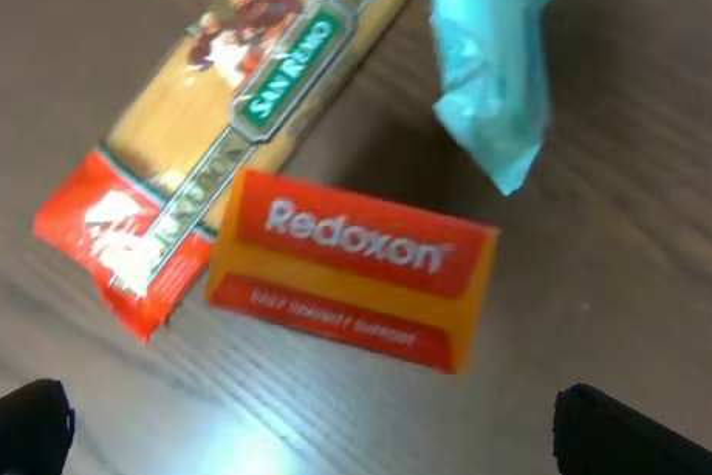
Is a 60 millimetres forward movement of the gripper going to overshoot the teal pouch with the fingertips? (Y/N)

N

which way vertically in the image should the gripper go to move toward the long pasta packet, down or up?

up

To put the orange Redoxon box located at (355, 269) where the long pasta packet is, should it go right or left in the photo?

left

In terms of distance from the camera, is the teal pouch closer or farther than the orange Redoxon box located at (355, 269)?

farther

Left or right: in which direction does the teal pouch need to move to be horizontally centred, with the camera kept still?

left

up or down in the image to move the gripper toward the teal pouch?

up

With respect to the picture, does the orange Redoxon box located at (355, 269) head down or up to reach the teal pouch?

up

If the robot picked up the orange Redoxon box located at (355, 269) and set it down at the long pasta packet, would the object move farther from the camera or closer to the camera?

farther

